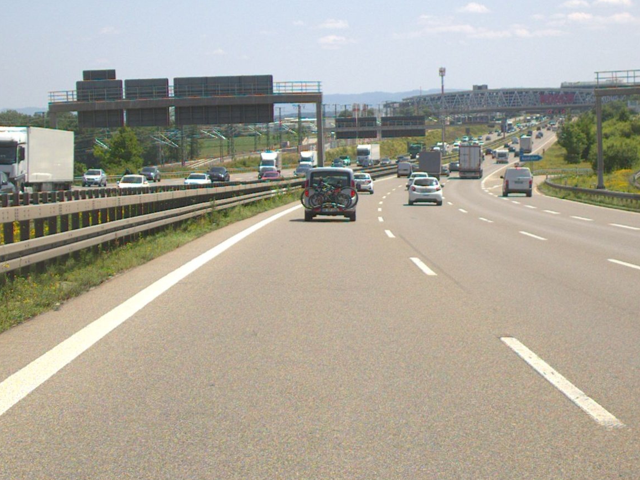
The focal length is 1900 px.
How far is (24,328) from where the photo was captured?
18765mm

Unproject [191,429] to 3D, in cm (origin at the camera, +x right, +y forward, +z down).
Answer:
(-78, 1152, 114)

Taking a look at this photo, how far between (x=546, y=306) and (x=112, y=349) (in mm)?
7706

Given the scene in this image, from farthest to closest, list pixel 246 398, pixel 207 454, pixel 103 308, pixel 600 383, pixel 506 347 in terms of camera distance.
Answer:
pixel 103 308, pixel 506 347, pixel 600 383, pixel 246 398, pixel 207 454

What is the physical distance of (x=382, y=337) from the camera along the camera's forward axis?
18411mm

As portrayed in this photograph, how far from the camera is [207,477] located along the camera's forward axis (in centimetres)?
975

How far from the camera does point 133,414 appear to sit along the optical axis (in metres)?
12.2

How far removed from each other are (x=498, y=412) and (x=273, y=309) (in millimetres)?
9695

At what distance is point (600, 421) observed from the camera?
1215 cm

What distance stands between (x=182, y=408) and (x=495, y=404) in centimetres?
214

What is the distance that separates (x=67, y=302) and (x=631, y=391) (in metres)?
9.62

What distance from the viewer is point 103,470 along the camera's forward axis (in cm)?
994

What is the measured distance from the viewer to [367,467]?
10.1 metres

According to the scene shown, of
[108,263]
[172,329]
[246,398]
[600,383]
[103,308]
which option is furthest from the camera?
[108,263]

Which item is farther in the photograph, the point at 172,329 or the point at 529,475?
the point at 172,329

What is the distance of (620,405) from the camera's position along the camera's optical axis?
1302 cm

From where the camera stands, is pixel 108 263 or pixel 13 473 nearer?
pixel 13 473

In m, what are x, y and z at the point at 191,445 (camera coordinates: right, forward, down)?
(-0.73, 10.84, 1.16)

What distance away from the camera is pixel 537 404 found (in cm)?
1298

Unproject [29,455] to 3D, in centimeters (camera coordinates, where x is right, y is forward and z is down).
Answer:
(-158, 1037, 117)

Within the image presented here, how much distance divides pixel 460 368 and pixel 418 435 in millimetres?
4093

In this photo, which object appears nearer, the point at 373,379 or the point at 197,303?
the point at 373,379

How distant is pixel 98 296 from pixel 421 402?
38.6 ft
